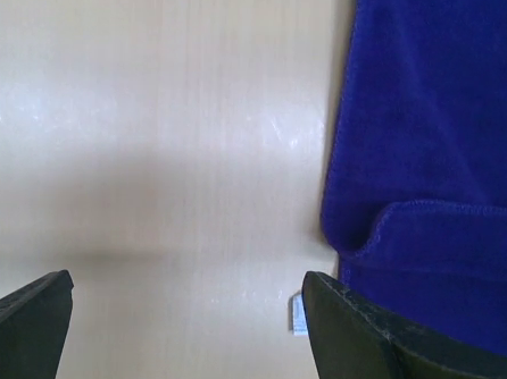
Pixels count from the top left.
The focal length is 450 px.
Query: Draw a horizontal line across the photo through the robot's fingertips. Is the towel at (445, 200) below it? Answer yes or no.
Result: No.
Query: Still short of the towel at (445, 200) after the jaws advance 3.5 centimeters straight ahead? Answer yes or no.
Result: yes
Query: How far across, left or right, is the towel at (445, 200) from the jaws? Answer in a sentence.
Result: The lateral move that lines the hand up with the towel at (445, 200) is 14.0 centimeters to the right.
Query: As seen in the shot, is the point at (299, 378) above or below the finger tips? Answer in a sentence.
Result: The point at (299, 378) appears below the finger tips in the shot.
